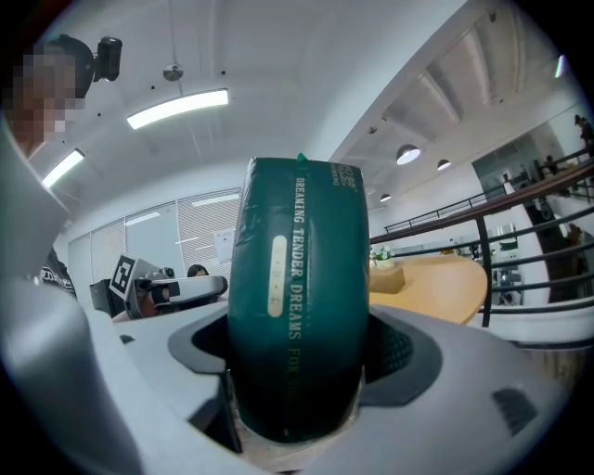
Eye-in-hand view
Query: Compute the depth of the spot at pixel (281, 109) in camera coordinates.
Result: ~159.1cm
Query: Compute the depth of the spot at pixel (332, 121) in camera coordinates.
Result: ~115.6cm
Query: Compute the depth of the spot at pixel (398, 134) in camera coordinates.
Result: ~246.2cm
